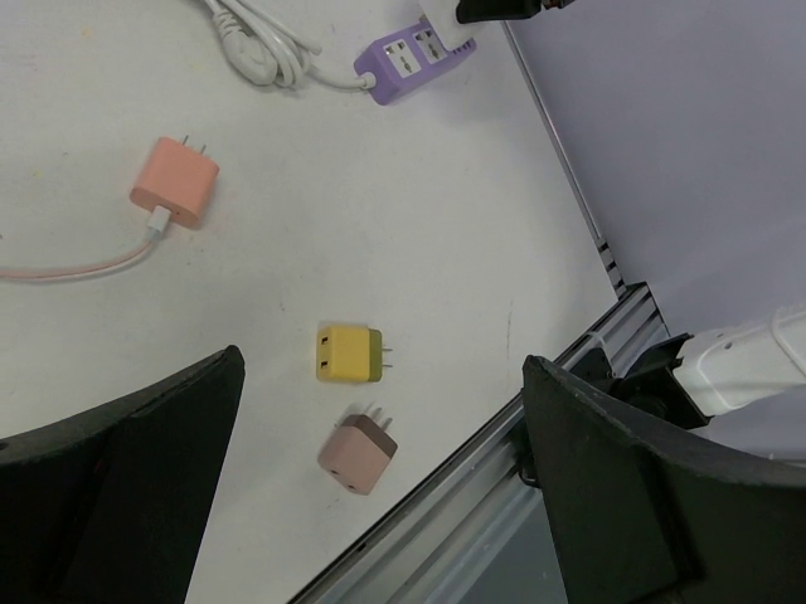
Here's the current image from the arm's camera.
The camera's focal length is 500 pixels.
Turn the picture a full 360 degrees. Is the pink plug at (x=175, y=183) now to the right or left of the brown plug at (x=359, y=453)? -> Left.
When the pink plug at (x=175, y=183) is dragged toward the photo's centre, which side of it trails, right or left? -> Left.
